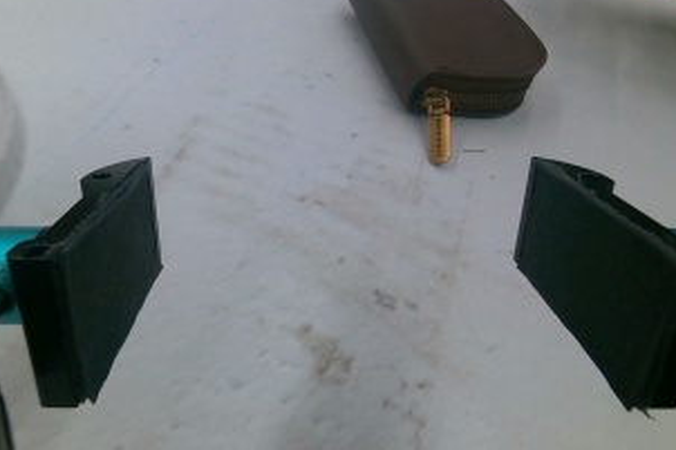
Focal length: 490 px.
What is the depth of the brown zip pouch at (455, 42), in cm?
26.2
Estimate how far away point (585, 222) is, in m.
0.09
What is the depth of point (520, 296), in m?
0.18
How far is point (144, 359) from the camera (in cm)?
14.7
